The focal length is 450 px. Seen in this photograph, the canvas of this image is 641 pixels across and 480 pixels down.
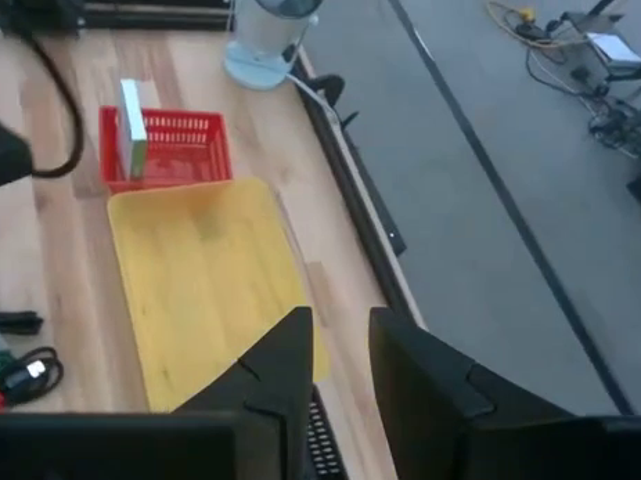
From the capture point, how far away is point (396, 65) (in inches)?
91.19

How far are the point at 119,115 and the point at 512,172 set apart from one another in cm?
208.7

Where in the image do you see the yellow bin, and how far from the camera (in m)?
(206, 284), 0.541 m

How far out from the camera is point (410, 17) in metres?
2.559

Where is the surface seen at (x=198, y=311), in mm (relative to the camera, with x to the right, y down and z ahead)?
(-144, 85, 522)

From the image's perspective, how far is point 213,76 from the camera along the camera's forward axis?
2.277 feet

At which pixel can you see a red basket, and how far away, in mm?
[166, 144], 601 mm

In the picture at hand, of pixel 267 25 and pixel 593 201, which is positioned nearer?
pixel 267 25

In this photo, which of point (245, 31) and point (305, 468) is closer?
point (305, 468)

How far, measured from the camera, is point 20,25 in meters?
0.599

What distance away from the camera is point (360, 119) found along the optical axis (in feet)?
6.730

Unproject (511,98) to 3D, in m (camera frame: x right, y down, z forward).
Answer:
(1.045, -0.774, 2.517)

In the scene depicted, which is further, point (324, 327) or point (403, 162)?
point (403, 162)

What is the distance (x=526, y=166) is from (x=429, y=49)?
821 millimetres

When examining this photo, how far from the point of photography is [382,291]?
0.627 metres

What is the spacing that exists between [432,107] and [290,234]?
1.863 metres

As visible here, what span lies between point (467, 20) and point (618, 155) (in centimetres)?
117.3

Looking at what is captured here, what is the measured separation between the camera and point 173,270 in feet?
1.752

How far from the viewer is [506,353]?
68.05 inches
